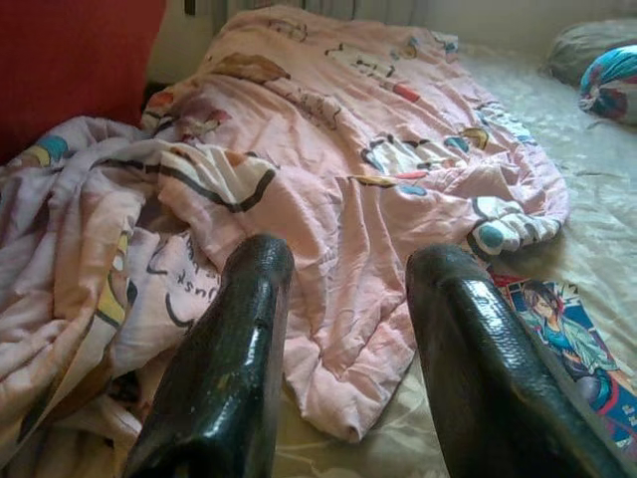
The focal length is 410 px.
[request] is the camera less than 18 cm away from the spot at pixel <185, 193>
[reply] nope
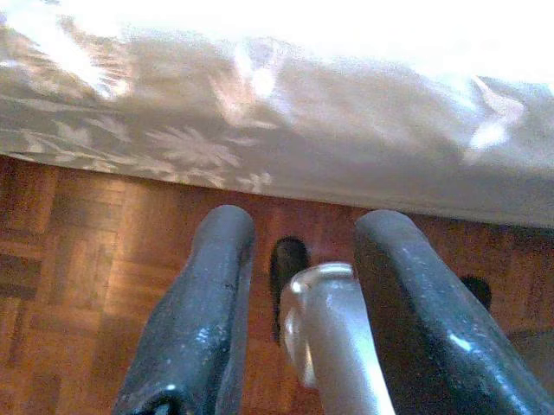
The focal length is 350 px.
[request] is the camera less than 10 cm away from the spot at pixel <252, 58>
[reply] nope
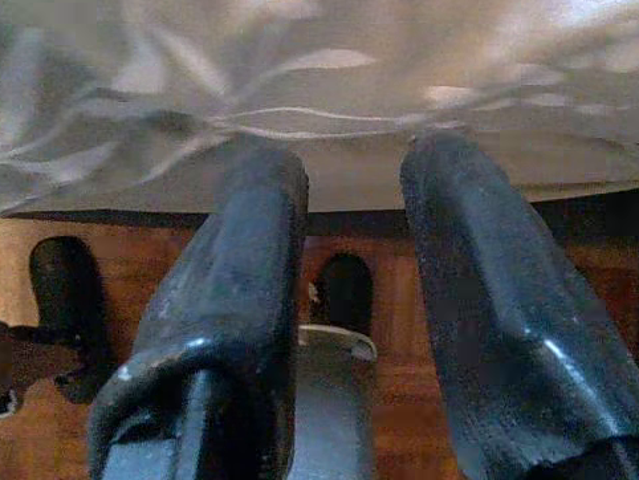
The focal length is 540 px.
[request] is the camera less than 6.5 cm away from the spot at pixel <402, 9>
[reply] nope
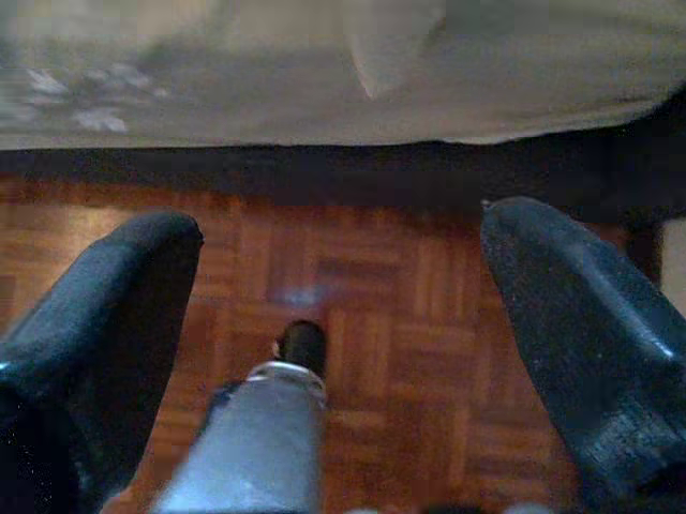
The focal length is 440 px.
[request] is the camera less than 100 cm away from the spot at pixel <426, 235>
[reply] yep
